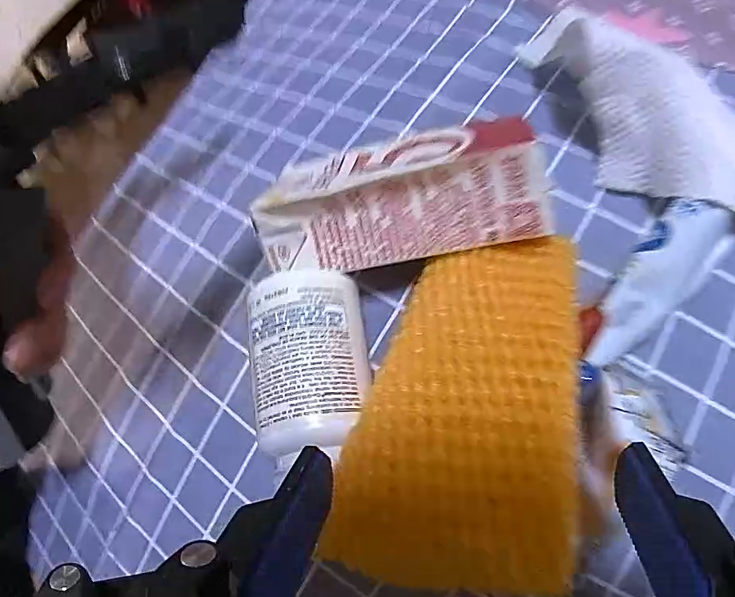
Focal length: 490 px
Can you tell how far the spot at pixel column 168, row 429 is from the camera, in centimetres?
22.4 cm
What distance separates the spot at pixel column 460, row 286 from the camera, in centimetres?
16.8 cm
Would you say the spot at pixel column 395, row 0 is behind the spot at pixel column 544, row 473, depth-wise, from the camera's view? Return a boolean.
True
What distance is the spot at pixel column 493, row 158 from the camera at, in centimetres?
16.8 cm
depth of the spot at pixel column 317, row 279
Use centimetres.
19.5 cm
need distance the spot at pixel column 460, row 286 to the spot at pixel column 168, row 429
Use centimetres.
15.8 cm
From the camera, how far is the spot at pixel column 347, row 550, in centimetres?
12.8 cm
